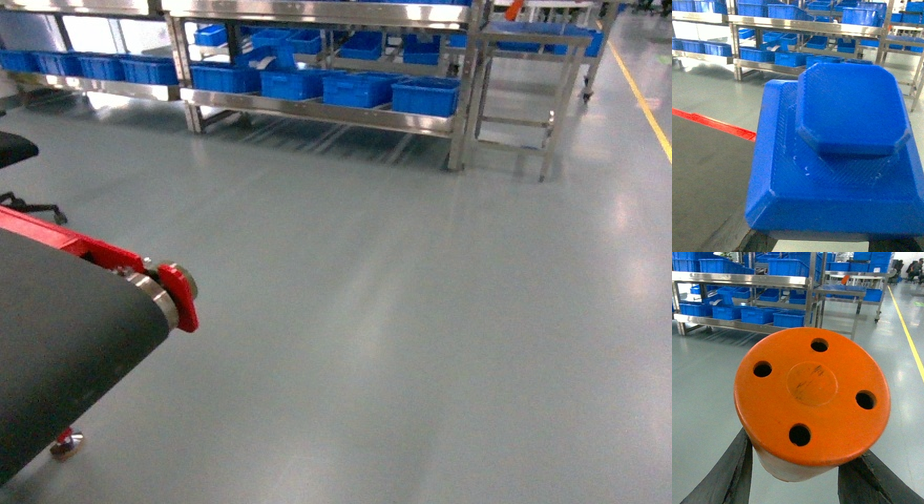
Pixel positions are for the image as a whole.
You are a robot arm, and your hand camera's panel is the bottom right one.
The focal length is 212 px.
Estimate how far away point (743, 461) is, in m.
0.08
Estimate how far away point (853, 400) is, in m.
0.06
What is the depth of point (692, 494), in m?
0.06
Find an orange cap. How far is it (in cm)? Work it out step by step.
Location: (810, 401)
Edge pixels: (734, 396), (889, 396)
Size in pixels = 889 - 734 = 155 px
Actual size: about 4.8 cm
Depth = focal length * actual size / size in pixels = 212 * 4.8 / 155 = 6.6 cm
